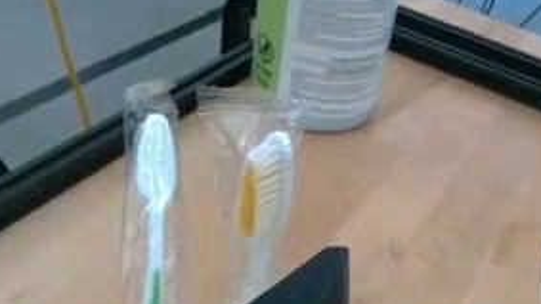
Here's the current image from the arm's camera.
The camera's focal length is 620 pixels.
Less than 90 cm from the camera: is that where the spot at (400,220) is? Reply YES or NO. YES
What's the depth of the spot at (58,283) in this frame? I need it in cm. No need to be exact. 36 cm
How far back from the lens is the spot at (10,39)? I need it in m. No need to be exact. 2.22 m
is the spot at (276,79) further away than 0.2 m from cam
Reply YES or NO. YES
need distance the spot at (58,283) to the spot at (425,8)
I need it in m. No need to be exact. 0.50 m
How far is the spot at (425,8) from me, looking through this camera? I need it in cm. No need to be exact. 70 cm
